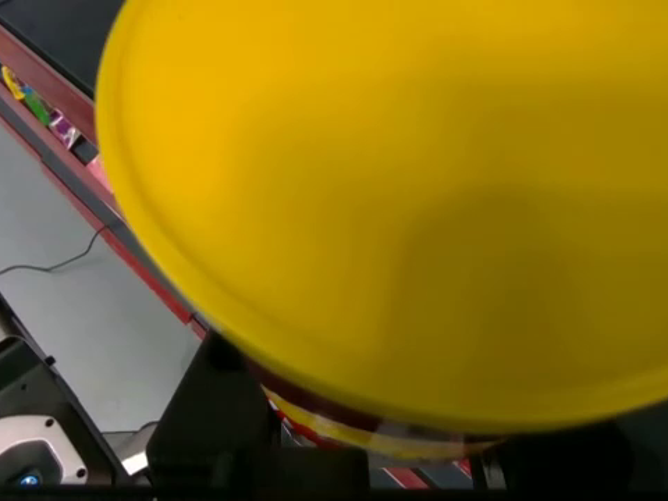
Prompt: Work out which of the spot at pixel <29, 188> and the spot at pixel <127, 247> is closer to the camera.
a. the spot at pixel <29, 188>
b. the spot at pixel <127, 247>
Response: b

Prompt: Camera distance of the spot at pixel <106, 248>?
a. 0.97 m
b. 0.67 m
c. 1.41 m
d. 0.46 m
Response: c

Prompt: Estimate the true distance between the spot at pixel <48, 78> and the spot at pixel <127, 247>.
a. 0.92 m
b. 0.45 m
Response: a

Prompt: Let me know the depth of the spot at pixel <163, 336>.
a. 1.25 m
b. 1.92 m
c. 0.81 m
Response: a

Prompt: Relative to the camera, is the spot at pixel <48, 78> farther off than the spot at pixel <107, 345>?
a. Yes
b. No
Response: b

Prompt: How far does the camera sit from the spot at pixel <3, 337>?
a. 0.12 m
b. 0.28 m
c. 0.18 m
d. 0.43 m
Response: d

